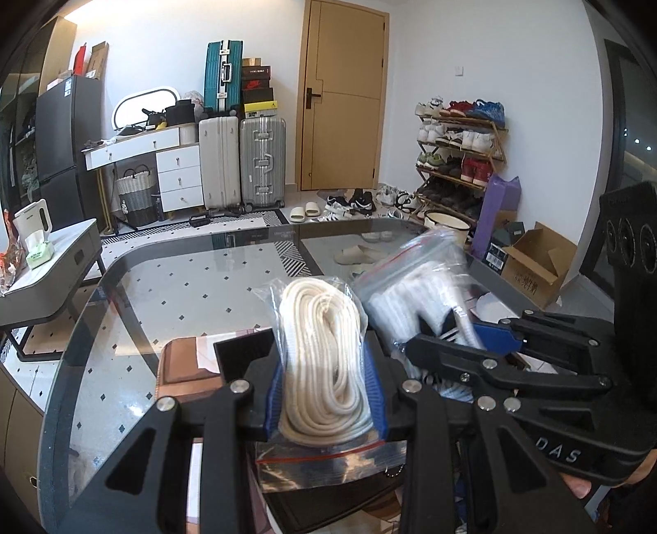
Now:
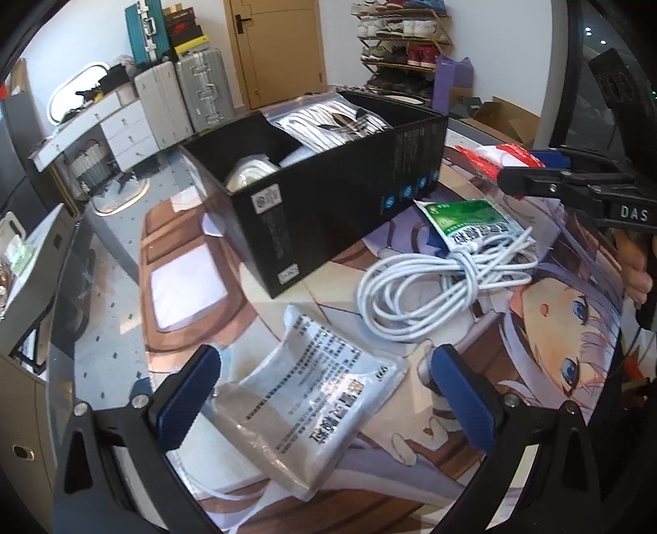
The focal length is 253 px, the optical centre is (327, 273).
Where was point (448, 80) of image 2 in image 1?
[496, 202]
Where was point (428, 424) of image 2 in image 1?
out of view
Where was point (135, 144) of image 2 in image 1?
[183, 188]
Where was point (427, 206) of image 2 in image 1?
hidden
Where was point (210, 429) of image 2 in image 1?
out of view
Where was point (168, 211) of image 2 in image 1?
[191, 362]
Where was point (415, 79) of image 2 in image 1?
[464, 195]
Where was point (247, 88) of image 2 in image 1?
[302, 168]
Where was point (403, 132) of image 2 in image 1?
hidden
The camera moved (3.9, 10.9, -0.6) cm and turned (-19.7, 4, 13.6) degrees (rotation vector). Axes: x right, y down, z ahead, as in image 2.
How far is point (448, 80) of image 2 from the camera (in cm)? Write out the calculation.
Match in image 1: (496, 202)
Lens distortion: too large to triangulate
Depth by eye ≈ 99.6 cm
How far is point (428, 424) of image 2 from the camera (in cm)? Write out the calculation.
Match in image 1: out of view, so can't triangulate
Depth by eye ≈ 9.7 cm
